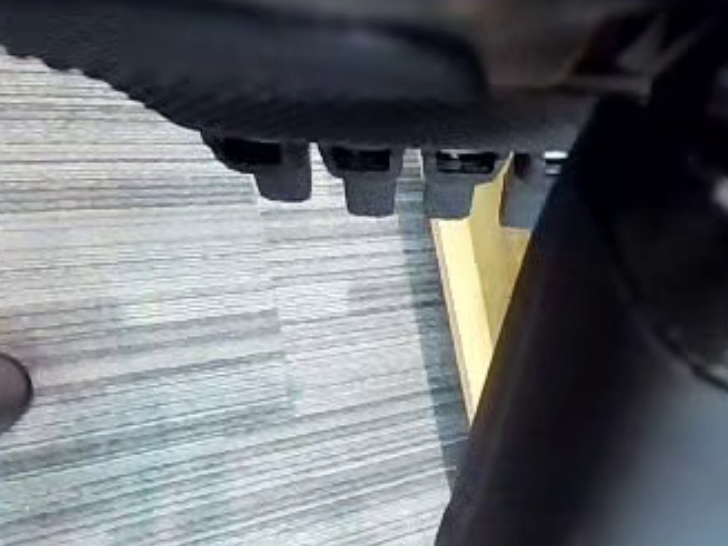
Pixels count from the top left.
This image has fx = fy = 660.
Depth reading at pixel <706, 188>? [mm] Roughly is fine. Spell it out. -> thirty-six millimetres
Depth reading at pixel <711, 203>? [mm] Roughly is fine. Spell it out. -> thirty-six millimetres
Depth reading at pixel <294, 529>? [mm] Roughly is fine. Spell it out. -> five hundred seventy millimetres
Depth reading at pixel <319, 420>? [mm] Roughly is fine. Spell it out. -> five hundred ninety-four millimetres
